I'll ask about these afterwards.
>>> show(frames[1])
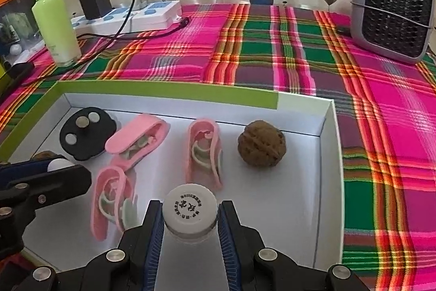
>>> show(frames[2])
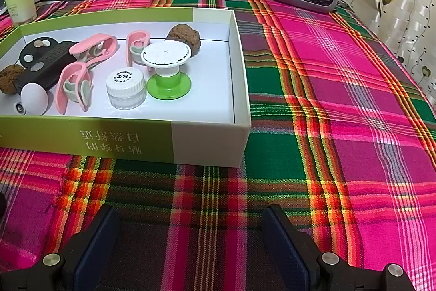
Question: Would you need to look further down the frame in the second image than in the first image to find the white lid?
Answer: no

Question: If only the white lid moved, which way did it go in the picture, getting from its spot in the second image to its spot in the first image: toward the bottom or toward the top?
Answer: toward the bottom

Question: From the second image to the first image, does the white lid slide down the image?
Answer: yes

